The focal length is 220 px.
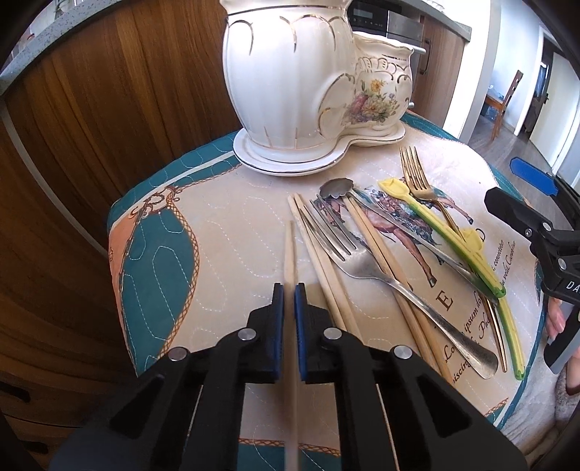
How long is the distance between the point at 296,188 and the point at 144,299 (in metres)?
0.141

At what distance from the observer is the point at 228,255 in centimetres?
14.4

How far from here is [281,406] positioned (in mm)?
92

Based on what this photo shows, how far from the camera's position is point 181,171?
0.191 meters

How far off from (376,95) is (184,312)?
0.209 metres

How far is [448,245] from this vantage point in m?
0.141

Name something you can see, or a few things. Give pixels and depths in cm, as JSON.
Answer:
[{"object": "white ceramic two-part utensil holder", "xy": [290, 73], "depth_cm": 9.9}, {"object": "gold fork", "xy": [416, 174], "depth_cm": 18.3}, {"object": "silver fork", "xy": [366, 268], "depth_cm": 13.5}, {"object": "small shell spoon", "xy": [335, 188], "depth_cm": 17.0}, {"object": "wooden chopstick", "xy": [289, 249], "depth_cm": 14.6}, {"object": "quilted mat", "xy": [225, 225], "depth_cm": 15.7}]

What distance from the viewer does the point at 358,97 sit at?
137 millimetres

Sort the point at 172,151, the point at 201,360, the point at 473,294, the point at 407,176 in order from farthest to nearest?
the point at 172,151 → the point at 407,176 → the point at 473,294 → the point at 201,360

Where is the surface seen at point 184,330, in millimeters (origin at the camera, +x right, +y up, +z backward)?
(-60, -55, -114)

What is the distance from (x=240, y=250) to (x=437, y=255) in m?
0.142

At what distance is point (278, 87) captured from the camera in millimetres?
107

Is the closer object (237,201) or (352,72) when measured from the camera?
(352,72)

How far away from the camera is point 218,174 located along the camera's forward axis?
188 mm

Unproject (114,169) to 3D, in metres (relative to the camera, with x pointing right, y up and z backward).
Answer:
(-0.337, 0.134, -0.322)

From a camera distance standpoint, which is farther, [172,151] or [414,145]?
[172,151]

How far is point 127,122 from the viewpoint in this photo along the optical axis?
0.280 metres

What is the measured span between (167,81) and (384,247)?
40.7cm
